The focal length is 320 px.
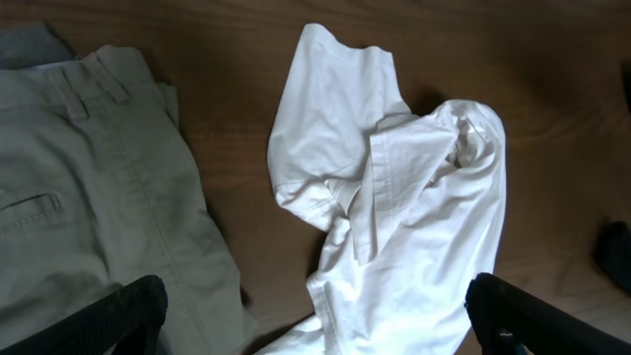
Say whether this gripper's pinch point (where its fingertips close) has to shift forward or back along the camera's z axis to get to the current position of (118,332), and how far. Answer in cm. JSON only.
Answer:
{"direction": "back", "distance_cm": 2.2}

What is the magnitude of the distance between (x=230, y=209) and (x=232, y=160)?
0.177 ft

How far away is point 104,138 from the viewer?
24.1 centimetres

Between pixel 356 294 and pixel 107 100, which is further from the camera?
pixel 356 294

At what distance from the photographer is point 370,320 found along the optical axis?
332 mm

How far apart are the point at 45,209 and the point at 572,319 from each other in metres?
0.276

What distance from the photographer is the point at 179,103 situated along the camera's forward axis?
344 millimetres

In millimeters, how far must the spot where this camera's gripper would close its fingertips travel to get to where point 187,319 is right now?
196

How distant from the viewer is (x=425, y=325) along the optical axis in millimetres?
363

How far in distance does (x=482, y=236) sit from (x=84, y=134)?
1.319ft

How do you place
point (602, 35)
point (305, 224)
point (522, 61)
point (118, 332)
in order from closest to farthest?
point (118, 332) → point (305, 224) → point (522, 61) → point (602, 35)

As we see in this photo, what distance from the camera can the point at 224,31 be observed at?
0.374 meters

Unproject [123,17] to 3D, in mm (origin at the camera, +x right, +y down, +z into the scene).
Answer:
(-210, -174, 343)

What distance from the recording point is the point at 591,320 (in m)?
0.460

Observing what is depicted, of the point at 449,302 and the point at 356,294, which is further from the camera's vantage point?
the point at 449,302

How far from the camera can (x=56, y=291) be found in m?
0.209

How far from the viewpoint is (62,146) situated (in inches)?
8.92

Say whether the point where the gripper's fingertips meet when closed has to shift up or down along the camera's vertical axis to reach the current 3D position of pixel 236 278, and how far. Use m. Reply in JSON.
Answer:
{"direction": "down", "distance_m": 0.053}

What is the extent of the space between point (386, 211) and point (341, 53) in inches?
8.44

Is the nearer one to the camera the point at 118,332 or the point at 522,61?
the point at 118,332

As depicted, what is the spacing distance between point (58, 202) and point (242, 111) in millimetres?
195

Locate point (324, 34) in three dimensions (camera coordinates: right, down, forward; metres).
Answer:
(0.009, -0.185, 0.410)

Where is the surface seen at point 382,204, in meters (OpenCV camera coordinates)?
(0.069, 0.029, 0.345)

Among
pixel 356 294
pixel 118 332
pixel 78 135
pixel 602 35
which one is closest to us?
pixel 118 332

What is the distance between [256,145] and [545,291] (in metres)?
0.444

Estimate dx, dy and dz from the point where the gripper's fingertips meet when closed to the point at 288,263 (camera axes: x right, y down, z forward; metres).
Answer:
(-0.031, 0.060, 0.253)

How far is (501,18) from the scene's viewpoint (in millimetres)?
523
